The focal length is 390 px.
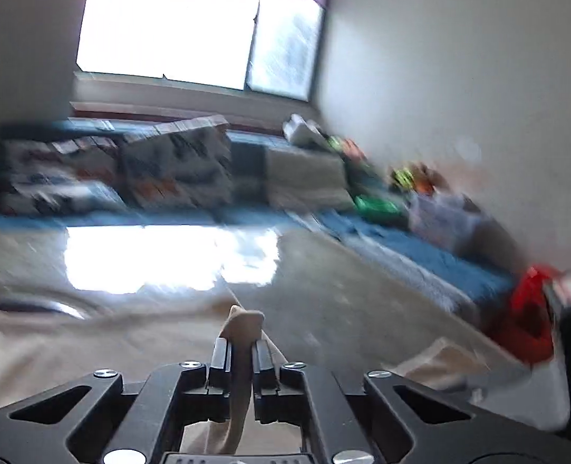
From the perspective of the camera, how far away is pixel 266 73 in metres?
3.148

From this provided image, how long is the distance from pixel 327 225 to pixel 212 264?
1.592 meters

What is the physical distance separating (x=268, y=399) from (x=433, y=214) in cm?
220.5

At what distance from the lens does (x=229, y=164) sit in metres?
2.188

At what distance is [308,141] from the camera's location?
2633mm

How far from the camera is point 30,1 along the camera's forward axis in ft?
4.852

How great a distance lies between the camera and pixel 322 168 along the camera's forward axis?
8.230 ft

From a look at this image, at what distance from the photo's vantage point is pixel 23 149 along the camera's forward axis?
155.9 centimetres

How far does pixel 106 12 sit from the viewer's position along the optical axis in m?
2.313

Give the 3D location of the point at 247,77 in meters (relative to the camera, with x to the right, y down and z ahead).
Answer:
(-0.294, -1.284, 3.066)

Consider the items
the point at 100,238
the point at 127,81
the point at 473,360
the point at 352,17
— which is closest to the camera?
the point at 473,360

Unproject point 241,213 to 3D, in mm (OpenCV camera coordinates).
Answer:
(-232, -99, 2055)

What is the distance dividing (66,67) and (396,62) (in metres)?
2.188

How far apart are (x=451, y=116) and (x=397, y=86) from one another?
1.732 ft

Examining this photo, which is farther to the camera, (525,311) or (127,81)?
(127,81)

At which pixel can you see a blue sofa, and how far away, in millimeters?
(175, 216), 1790 millimeters

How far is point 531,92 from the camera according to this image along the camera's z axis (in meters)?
1.799

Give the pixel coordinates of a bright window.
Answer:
(185, 35)

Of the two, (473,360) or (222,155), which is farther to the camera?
(222,155)
